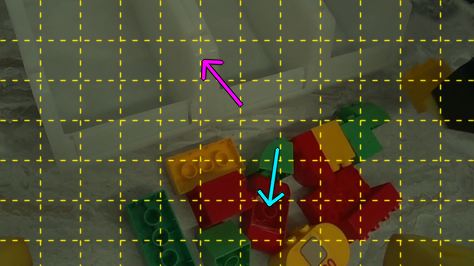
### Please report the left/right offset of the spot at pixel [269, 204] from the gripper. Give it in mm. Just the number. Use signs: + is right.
53

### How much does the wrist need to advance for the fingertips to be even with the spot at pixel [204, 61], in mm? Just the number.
190

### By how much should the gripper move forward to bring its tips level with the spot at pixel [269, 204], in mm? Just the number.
168

